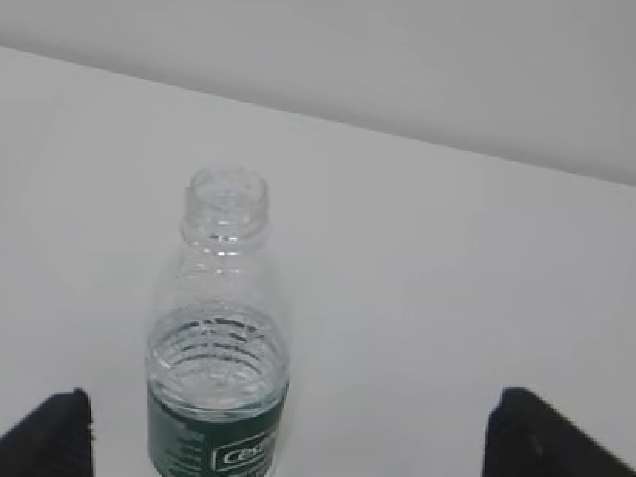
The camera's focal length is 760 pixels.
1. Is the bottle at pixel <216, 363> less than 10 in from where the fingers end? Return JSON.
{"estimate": true}
